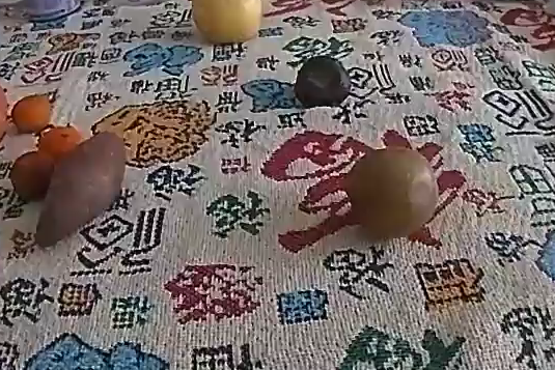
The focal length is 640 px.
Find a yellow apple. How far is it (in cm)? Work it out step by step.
Pixel: (226, 5)
Opposite edges: (193, 12), (262, 9)
Span in pixels = sqrt((262 - 193)^2 + (12 - 9)^2) = 69 px
Actual span ≈ 6.1 cm
Depth = focal length * actual span / span in pixels = 640 * 6.1 / 69 = 56.6 cm
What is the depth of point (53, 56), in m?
0.556
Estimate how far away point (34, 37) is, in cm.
60.1
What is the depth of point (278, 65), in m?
0.509
